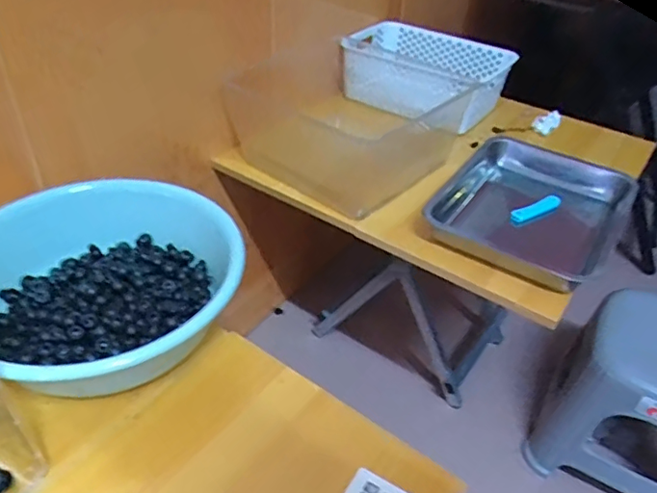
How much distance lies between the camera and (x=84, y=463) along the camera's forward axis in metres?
0.50

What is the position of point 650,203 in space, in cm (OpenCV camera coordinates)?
(78.6, -10.5, 134.1)

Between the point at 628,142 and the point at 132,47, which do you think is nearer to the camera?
the point at 132,47

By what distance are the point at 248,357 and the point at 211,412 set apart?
0.231 feet

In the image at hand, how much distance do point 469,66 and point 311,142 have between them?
38.9 cm

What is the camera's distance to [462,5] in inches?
66.31

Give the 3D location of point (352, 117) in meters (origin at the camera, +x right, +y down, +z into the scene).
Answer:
(0.044, -0.238, 1.018)

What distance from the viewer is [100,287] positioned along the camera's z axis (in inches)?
23.55

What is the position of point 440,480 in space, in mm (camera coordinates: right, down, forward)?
(102, 211, 497)

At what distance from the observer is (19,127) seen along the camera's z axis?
63.3 centimetres

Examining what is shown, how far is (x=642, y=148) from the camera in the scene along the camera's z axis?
1.01 metres

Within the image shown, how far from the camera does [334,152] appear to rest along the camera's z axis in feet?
2.94

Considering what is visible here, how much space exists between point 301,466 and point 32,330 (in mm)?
315

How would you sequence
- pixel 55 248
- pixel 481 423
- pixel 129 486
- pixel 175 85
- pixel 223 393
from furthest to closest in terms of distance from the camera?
1. pixel 481 423
2. pixel 175 85
3. pixel 55 248
4. pixel 223 393
5. pixel 129 486

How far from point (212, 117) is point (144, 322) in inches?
16.26

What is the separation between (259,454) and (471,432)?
75.2 cm

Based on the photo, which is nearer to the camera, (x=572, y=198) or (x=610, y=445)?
(x=572, y=198)

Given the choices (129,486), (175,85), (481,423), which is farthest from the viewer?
(481,423)

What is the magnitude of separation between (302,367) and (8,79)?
87.4 centimetres

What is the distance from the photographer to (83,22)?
65.7cm

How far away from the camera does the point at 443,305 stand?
125.9 centimetres

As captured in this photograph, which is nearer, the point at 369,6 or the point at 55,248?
the point at 55,248

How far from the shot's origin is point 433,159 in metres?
0.88
